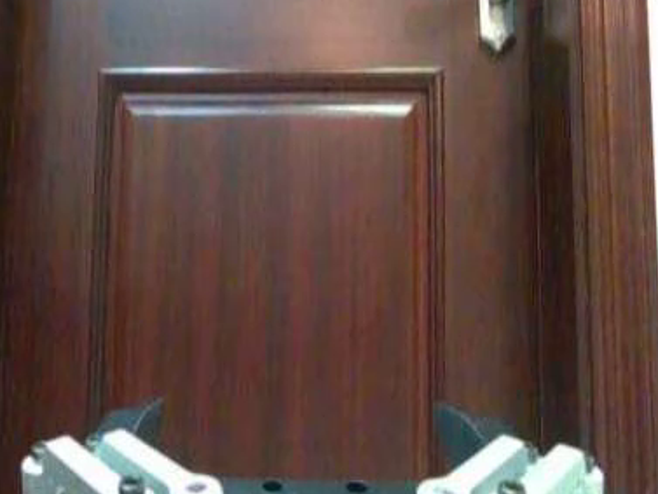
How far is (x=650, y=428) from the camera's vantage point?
0.593 meters

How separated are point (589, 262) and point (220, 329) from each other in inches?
16.62

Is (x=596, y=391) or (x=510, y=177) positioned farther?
(x=510, y=177)

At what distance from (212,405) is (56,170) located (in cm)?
30.6

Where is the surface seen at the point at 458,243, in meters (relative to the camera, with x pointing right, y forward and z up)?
(0.159, 0.726, 0.004)

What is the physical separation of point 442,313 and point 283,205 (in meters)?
0.222

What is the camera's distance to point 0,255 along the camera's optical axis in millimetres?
675

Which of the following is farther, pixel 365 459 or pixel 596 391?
pixel 365 459

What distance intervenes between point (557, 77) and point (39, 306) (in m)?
0.666

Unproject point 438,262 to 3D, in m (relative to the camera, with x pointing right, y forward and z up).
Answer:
(0.135, 0.724, -0.014)

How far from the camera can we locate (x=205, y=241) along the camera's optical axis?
0.714 metres

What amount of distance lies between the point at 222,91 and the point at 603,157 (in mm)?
446

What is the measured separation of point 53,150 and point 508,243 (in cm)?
58.9

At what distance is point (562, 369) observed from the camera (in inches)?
25.86

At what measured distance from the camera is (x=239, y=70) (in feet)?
2.390

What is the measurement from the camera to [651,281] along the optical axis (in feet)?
1.990

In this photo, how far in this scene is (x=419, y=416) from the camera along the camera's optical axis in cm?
71.1

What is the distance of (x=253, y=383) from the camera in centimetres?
70.6

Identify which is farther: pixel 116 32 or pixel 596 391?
pixel 116 32

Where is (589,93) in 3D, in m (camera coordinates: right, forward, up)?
(0.277, 0.632, 0.124)

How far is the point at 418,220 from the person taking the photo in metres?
0.727
